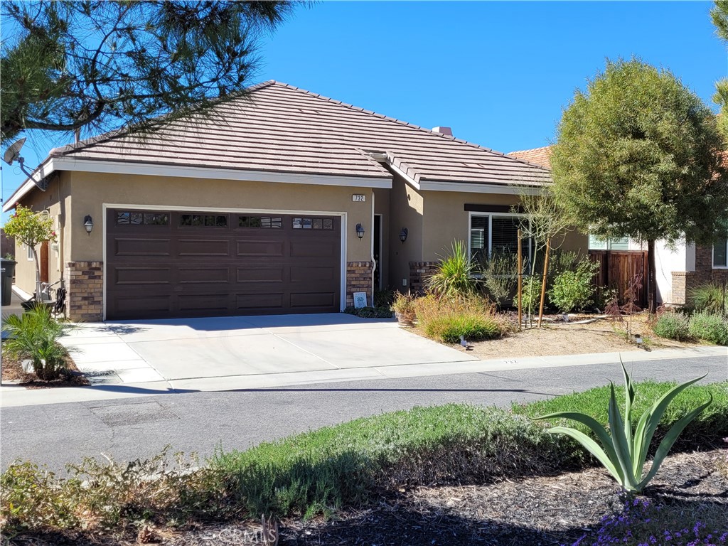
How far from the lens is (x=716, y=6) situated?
11867 mm

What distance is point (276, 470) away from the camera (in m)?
4.55

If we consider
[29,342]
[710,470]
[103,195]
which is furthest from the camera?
[103,195]

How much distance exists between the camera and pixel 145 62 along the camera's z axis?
440 cm

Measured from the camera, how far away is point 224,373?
9.79 meters

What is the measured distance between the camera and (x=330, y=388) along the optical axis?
905 cm

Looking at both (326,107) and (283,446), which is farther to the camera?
(326,107)

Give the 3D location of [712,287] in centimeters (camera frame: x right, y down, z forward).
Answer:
(873, 36, 1664)

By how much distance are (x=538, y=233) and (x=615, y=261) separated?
4.73 meters

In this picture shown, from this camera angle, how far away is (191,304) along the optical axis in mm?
14922

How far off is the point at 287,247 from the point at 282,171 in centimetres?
181

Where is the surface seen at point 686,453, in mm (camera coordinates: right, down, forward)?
(2750, 1543, 5668)

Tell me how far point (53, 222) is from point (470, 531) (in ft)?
47.8

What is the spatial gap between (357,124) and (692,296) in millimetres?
10574

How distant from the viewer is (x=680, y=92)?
14672 mm

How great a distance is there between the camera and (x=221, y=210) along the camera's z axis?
1506 cm

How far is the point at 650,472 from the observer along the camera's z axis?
15.2 ft

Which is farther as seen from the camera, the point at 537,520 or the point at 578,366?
the point at 578,366

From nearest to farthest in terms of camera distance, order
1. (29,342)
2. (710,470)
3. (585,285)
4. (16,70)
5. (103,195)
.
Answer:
1. (16,70)
2. (710,470)
3. (29,342)
4. (103,195)
5. (585,285)

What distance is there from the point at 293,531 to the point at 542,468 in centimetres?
217

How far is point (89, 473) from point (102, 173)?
35.1 feet

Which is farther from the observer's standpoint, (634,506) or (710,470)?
(710,470)

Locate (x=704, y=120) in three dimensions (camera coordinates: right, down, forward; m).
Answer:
(7.61, -3.41, 14.84)
